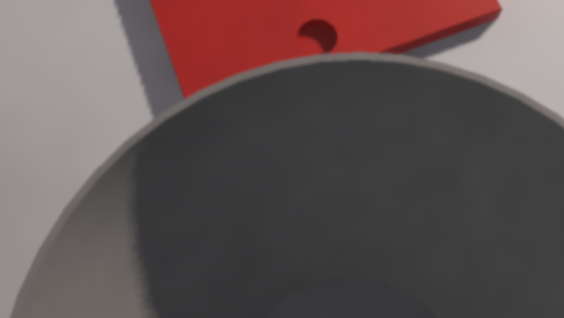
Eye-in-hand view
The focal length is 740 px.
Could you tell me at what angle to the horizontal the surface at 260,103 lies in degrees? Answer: 72
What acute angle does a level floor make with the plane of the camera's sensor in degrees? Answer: 17
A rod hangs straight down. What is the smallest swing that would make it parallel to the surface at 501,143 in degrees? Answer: 21
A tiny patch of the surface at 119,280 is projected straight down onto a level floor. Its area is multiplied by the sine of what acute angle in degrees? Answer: 29
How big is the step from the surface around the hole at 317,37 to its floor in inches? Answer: 0.2
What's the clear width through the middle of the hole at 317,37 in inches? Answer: 0.8
